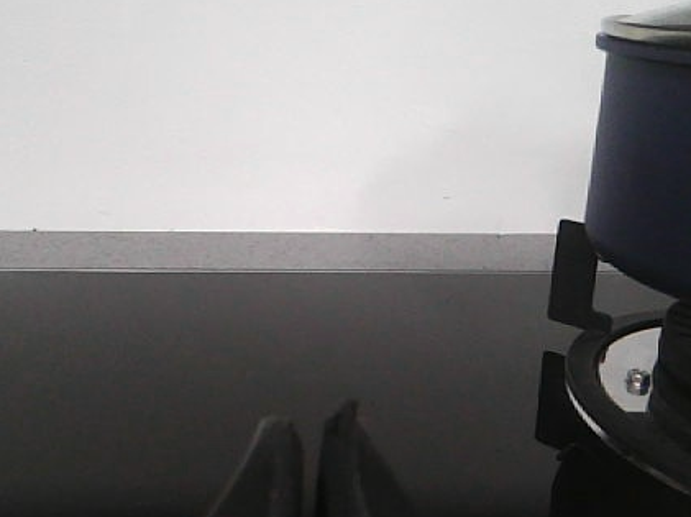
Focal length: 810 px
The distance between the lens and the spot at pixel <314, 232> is 57.5 cm.
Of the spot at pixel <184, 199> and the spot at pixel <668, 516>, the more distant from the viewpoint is the spot at pixel <184, 199>.
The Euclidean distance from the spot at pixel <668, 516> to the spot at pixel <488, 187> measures 32.8 cm.
